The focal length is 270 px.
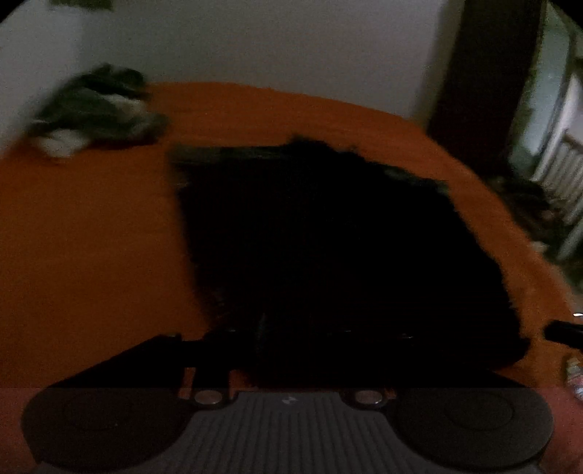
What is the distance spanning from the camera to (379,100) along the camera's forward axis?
4.223ft

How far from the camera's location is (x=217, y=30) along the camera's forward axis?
2.925ft

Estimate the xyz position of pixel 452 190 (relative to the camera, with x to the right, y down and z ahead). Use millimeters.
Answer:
(453, -174, 634)

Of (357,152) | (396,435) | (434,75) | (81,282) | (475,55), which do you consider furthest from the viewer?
(434,75)

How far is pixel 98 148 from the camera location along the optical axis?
0.43m

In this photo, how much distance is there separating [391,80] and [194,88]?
1.07 metres

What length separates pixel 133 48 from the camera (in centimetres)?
83.0

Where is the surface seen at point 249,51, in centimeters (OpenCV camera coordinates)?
(-17.4, -93.0, 99.4)

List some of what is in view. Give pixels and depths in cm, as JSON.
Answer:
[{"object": "black garment", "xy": [321, 233], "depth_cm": 36.8}, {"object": "dark doorway", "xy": [481, 73], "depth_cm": 93.7}, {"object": "orange bed sheet", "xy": [91, 226], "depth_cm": 28.7}, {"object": "white wall", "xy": [292, 44], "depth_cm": 100.5}]

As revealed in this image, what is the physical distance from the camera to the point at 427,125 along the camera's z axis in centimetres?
144.7

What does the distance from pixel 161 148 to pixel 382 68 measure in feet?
4.24

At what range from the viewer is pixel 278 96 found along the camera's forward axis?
855 millimetres

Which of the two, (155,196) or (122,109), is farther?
(122,109)

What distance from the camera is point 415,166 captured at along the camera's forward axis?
0.68 metres

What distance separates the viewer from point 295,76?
1122mm

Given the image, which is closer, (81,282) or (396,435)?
(396,435)

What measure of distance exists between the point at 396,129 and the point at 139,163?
36.12 inches

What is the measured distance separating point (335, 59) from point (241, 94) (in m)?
0.65
